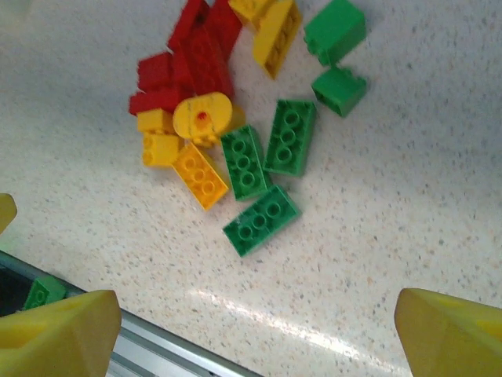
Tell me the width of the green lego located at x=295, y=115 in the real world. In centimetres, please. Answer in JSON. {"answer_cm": 3.4}
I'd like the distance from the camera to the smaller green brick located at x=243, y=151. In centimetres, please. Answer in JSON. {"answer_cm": 27.6}
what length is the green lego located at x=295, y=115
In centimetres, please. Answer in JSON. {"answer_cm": 6.3}
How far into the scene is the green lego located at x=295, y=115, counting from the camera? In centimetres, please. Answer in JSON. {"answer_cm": 26.6}
